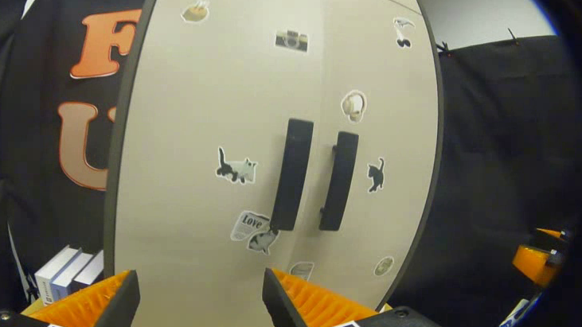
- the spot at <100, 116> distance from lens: 61.1 cm
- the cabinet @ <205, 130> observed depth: 30.7 cm
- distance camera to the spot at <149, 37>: 27.1 cm
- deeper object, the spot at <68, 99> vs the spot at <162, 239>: The spot at <68, 99>
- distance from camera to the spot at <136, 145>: 28.1 cm
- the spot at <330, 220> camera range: 33.5 cm
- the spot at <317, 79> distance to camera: 34.6 cm
